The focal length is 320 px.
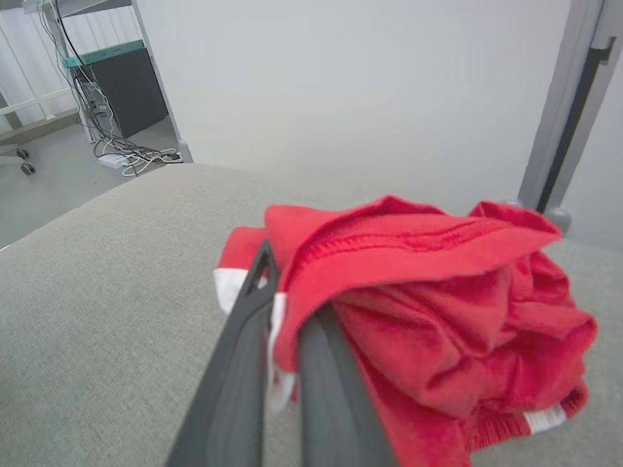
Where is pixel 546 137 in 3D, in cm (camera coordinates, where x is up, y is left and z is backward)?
(14.8, -36.3, -50.6)

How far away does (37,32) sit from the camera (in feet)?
6.826

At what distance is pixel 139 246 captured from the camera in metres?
0.356

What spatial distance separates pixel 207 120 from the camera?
3.052 feet

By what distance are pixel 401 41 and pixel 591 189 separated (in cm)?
38.3

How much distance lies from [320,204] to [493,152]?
35.3 centimetres

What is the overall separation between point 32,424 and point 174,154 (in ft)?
5.275

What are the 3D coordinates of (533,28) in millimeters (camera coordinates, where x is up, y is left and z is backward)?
(282, -306, -442)

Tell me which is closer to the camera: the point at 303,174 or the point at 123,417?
the point at 123,417

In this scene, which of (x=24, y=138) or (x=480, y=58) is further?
(x=24, y=138)

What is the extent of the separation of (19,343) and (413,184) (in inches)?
26.06

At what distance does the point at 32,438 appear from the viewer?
202 millimetres

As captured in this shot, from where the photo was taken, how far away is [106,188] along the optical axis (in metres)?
1.432

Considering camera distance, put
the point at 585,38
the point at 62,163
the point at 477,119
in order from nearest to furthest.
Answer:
the point at 585,38
the point at 477,119
the point at 62,163

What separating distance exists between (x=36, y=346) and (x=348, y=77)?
63.3 cm

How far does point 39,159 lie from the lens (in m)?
1.888

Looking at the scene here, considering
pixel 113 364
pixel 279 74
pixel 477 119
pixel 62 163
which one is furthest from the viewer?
pixel 62 163

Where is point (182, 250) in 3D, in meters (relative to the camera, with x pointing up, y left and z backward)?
(-0.018, 0.142, -0.339)

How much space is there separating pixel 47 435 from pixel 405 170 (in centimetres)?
65.8

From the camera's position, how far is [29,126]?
2146mm

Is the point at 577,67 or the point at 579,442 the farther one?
the point at 577,67

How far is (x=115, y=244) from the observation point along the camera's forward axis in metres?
0.368

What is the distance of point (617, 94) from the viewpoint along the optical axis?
16.98 inches
